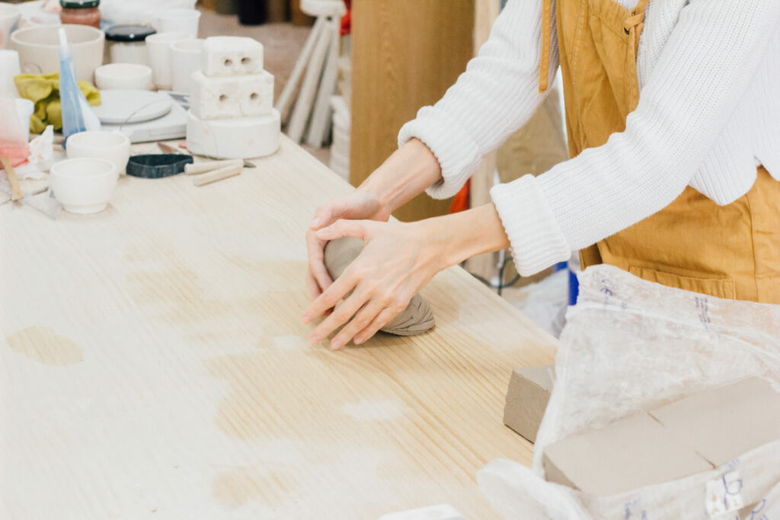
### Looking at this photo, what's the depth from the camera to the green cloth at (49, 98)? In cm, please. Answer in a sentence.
The camera sees the green cloth at (49, 98) at a depth of 220 cm.

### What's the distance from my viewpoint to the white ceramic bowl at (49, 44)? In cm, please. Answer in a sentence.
The estimated depth of the white ceramic bowl at (49, 44) from the camera is 241 cm.

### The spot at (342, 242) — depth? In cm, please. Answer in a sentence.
The camera is separated from the spot at (342, 242) by 170 cm.

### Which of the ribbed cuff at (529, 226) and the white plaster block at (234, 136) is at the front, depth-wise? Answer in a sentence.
In the depth comparison of the ribbed cuff at (529, 226) and the white plaster block at (234, 136), the closer one is the ribbed cuff.

